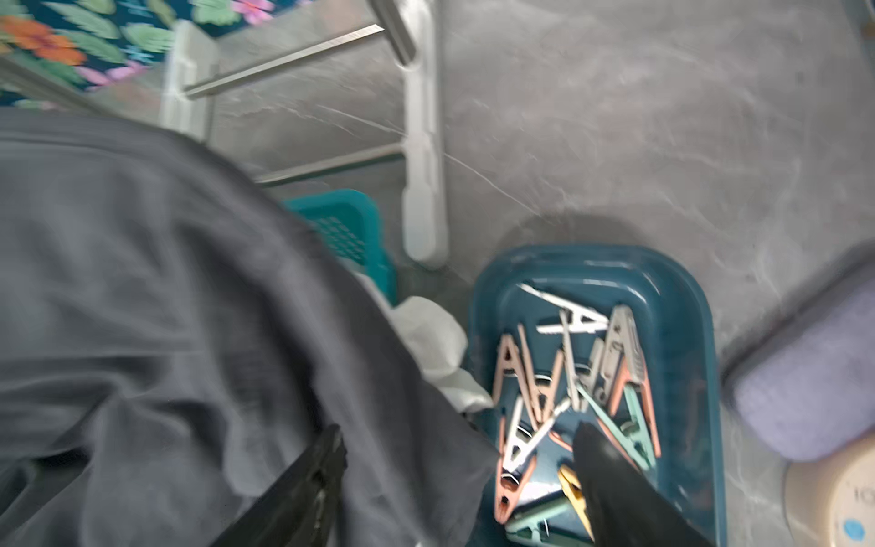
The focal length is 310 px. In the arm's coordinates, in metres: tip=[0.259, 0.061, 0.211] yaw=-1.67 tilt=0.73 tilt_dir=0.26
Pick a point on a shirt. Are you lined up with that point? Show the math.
Shirt: at (165, 284)
Spot straight below the gripper: (517, 375)
Gap right in the image ≈ -0.121 m
Gap up in the image ≈ 0.048 m
Image right, in the arm's axes = (cos(yaw), sin(yaw)) = (cos(-1.67), sin(-1.67)) = (-0.099, -0.995)
Image up, in the arm's axes = (-sin(yaw), cos(yaw)) = (0.995, -0.099)
Move = gap right · image right + gap up · image up = -0.121 · (-0.099, -0.995) + 0.048 · (0.995, -0.099) = (0.060, 0.116) m
New position = tip + move = (0.259, 0.061) + (0.060, 0.116) = (0.319, 0.177) m
Length of the move = √(0.060² + 0.116²) = 0.131 m
Lined up (within 0.02 m)? 0.131 ≥ 0.02, so no
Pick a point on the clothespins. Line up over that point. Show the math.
Clothespins: at (568, 379)
Spot straight below the gripper: (517, 375)
Gap right in the image ≈ 0.042 m
Gap up in the image ≈ -0.002 m
Image right, in the arm's axes = (cos(yaw), sin(yaw)) = (cos(-1.67), sin(-1.67)) = (-0.099, -0.995)
Image up, in the arm's axes = (-sin(yaw), cos(yaw)) = (0.995, -0.099)
Move = gap right · image right + gap up · image up = 0.042 · (-0.099, -0.995) + (-0.002) · (0.995, -0.099) = (-0.006, -0.042) m
New position = tip + move = (0.259, 0.061) + (-0.006, -0.042) = (0.253, 0.019) m
Length of the move = √((-0.006)² + (-0.042)²) = 0.042 m
Lined up already (within 0.02 m)? 0.042 ≥ 0.02, so no
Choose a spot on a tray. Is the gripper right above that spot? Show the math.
Tray: at (681, 303)
Spot straight below the gripper: (517, 375)
Gap right in the image ≈ 0.121 m
Gap up in the image ≈ 0.053 m
Image right, in the arm's axes = (cos(yaw), sin(yaw)) = (cos(-1.67), sin(-1.67)) = (-0.099, -0.995)
Image up, in the arm's axes = (-sin(yaw), cos(yaw)) = (0.995, -0.099)
Move = gap right · image right + gap up · image up = 0.121 · (-0.099, -0.995) + 0.053 · (0.995, -0.099) = (0.041, -0.126) m
New position = tip + move = (0.259, 0.061) + (0.041, -0.126) = (0.300, -0.065) m
Length of the move = √(0.041² + (-0.126)²) = 0.133 m
Lined up (within 0.02 m)? 0.133 ≥ 0.02, so no
